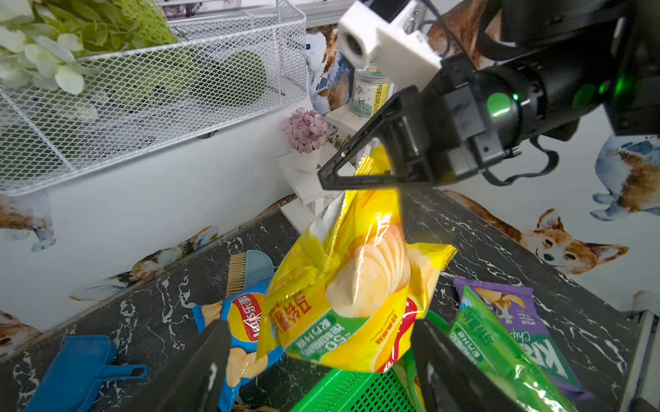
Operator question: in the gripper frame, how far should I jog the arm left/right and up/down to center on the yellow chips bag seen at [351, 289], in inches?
right by 0.9 inches and down by 2.0 inches
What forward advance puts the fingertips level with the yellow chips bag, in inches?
about 2.7 inches
